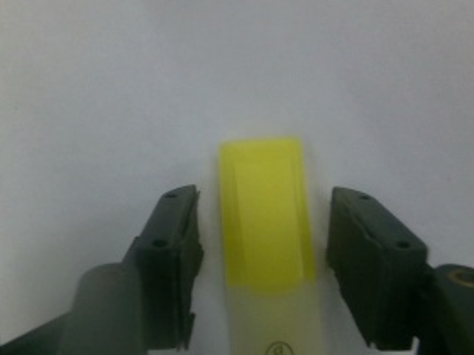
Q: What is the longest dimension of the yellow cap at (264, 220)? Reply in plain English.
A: Tip to tip, the yellow cap at (264, 220) measures about 0.041 m.
